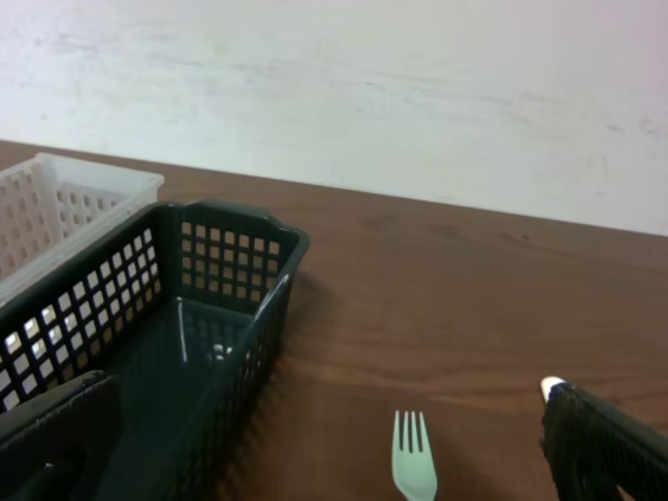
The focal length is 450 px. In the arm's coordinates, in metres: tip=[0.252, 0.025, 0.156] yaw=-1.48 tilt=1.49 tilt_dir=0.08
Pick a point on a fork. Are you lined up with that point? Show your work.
Fork: at (414, 457)
Where the gripper would land if lowered straight down: below the picture
Offset right in the picture ~ 0.061 m
Offset up in the picture ~ 0.114 m
Picture right, in the arm's axes = (cos(yaw), sin(yaw)) = (cos(-1.48), sin(-1.48)) = (0.091, -0.996)
Picture up, in the arm's axes = (-sin(yaw), cos(yaw)) = (0.996, 0.091)
Move = offset right * picture right + offset up * picture up = 0.061 * (0.091, -0.996) + 0.114 * (0.996, 0.091) = (0.119, -0.050) m
New position = tip + move = (0.252, 0.025) + (0.119, -0.050) = (0.371, -0.025) m
Length of the move = sqrt(0.119**2 + (-0.050)**2) = 0.129 m
Lined up (within 0.02 m)? 0.129 >= 0.02, so no
